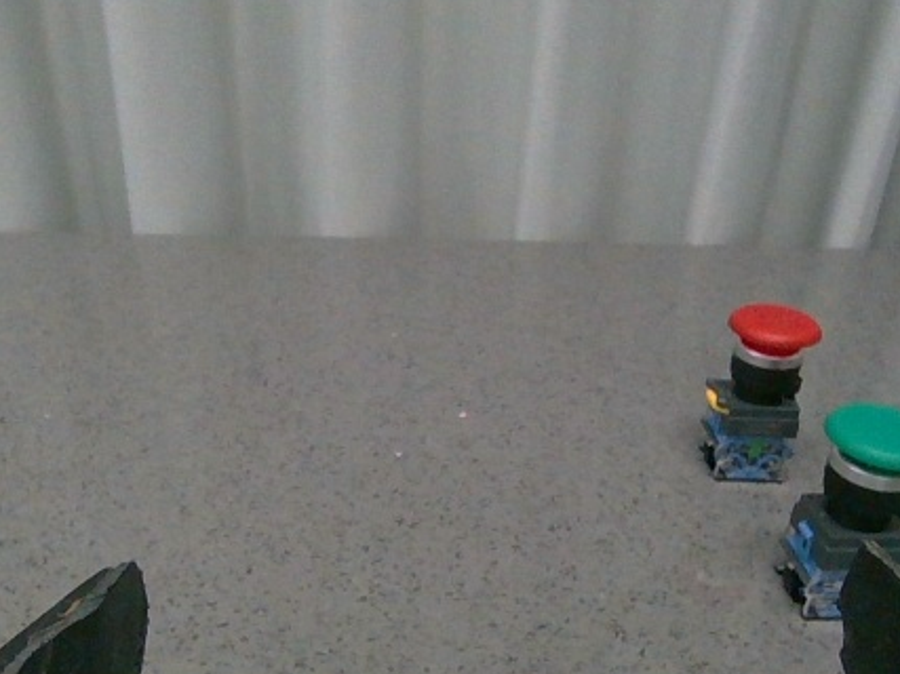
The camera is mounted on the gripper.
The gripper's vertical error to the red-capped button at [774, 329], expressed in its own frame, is 81mm down.
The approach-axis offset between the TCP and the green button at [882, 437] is 165mm.
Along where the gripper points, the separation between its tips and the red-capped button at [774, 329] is 248mm.
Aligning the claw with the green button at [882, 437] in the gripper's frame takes 156mm to the right and 83mm down.
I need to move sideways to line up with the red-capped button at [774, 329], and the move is 150mm to the right.
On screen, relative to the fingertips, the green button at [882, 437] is higher.
